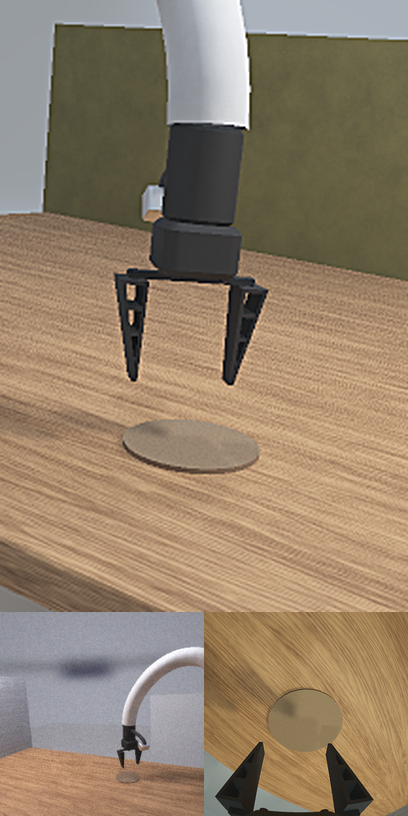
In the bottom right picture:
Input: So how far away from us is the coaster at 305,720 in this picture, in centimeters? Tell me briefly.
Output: From the lens, the coaster at 305,720 is about 17.9 cm away.
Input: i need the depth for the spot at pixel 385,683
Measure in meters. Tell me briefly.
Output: From the viewpoint of this photo, the spot at pixel 385,683 is 0.160 m away.
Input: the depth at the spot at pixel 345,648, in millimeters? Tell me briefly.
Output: The spot at pixel 345,648 is at a depth of 138 mm.
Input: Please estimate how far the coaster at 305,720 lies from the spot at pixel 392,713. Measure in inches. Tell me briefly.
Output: From the coaster at 305,720 to the spot at pixel 392,713 it is 5.4 in.
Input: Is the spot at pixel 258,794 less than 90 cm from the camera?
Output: No.
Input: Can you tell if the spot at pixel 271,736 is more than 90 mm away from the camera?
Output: Yes.
